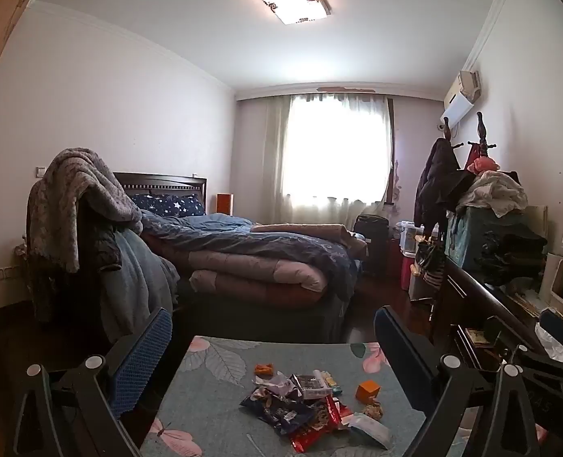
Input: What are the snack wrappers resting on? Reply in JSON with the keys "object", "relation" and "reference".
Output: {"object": "snack wrappers", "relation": "on", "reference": "table"}
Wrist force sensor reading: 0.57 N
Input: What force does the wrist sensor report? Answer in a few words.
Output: 0.57 N
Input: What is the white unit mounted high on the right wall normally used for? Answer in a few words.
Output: Cooling or heating the room
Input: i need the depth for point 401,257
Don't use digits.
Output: one hundred ten inches
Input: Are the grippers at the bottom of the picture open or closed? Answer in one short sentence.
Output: The grippers are open.
